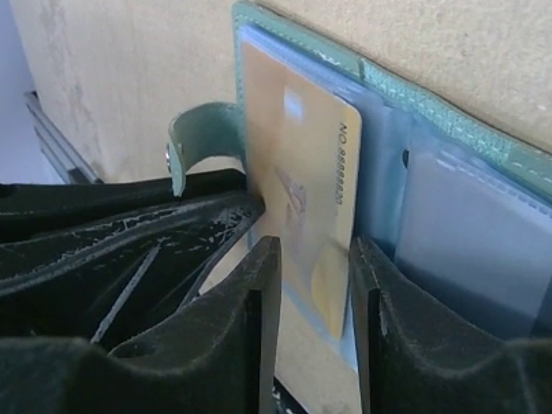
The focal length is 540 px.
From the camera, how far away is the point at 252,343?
9.3 cm

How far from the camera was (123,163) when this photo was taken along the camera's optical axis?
376 millimetres

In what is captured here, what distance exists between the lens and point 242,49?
0.167 metres

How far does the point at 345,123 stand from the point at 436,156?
0.028 meters

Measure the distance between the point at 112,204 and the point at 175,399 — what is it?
0.138 meters

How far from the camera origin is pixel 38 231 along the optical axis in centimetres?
17.5

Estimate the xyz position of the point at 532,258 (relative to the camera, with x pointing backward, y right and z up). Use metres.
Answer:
(-0.103, 0.051, -0.010)

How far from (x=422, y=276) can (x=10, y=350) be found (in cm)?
11.3

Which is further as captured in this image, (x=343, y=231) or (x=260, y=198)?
(x=260, y=198)

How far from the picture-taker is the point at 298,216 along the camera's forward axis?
0.568 feet

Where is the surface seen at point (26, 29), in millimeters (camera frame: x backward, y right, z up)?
(-537, -243, 174)

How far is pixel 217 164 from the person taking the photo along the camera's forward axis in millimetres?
224

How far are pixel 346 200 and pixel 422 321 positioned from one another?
0.067m

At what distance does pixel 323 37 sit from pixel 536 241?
73 millimetres

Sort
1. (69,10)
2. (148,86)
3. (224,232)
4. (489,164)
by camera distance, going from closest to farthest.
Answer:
(489,164)
(224,232)
(148,86)
(69,10)

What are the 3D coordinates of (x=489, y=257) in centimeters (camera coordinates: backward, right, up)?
(-11.3, 4.6, -1.1)

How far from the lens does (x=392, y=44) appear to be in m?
0.117

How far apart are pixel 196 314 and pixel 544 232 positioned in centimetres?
6.6

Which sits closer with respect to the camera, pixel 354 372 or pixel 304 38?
pixel 304 38

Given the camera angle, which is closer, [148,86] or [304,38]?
[304,38]

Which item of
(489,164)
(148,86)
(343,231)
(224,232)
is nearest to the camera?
(489,164)

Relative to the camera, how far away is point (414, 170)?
4.92 inches

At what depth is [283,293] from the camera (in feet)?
0.691
